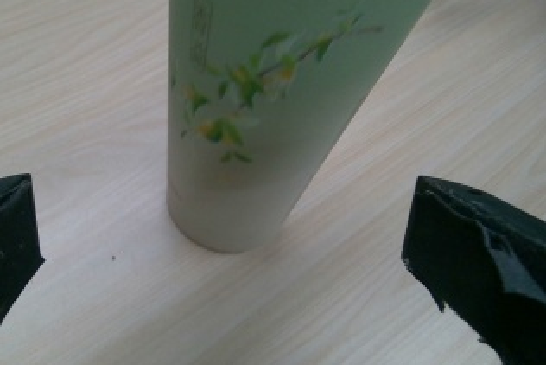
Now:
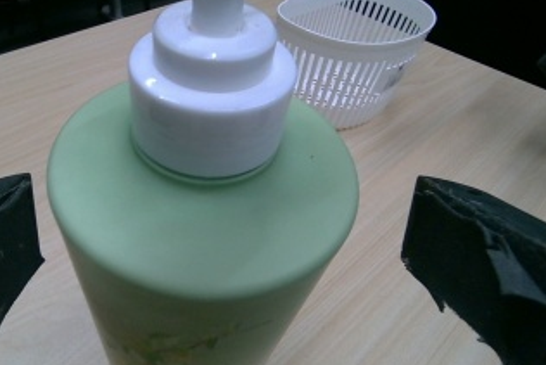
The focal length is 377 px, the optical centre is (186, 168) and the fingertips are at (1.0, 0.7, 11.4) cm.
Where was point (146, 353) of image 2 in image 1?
[247, 82]
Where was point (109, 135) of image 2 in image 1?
out of view
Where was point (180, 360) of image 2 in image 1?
[281, 86]
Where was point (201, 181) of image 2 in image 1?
out of view
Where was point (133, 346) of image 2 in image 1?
[234, 77]
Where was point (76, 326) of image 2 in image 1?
[130, 160]
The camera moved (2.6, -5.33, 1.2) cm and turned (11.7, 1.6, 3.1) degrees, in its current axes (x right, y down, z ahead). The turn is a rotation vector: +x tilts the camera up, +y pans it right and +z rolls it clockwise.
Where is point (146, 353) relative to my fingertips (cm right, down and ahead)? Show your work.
Match in image 1: (247, 82)
Lens distortion: small
With the camera's turn undone = (247, 82) rotated by (-11.7, -1.6, -3.1) degrees = (232, 158)
Disparity in y = 158 - 353 = -195 px
Pixels from centre = 158 - 168 = -10 px
Depth = (focal length × move down - pixels from centre × move ahead) / disparity = (377 × (-5.33) - (-10) × 1.2) / (-195) = (-2009.41 - (-12)) / (-195) = -1997.41 / (-195) = 10.2 cm
Right of the camera = (x - centre x) × depth / focal length = (146 - 186) × 10.2 / 377 = -1.1 cm
Down from the camera = (y - centre y) × depth / focal length = (353 - 168) × 10.2 / 377 = 5.0 cm
From the fingertips = (right, down, depth) - fingertips = (-1.1, 5.0, 10.2) - (1.0, 0.7, 11.4) = (-2.1, 4.3, -1.2) cm
Would closing now pinch that exact spot? no
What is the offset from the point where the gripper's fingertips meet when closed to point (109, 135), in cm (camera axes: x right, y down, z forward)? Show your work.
Match in image 1: out of view, so can't triangulate
Depth by eye ≈ 8.5 cm
Right of the camera = (x - centre x) × depth / focal length = (109 - 186) × 8.5 / 377 = -1.7 cm
Down from the camera = (y - centre y) × depth / focal length = (135 - 168) × 8.5 / 377 = -0.7 cm
From the fingertips = (right, down, depth) - fingertips = (-1.7, -0.7, 8.5) - (1.0, 0.7, 11.4) = (-2.7, -1.4, -2.9) cm
Would closing now pinch that exact spot? no
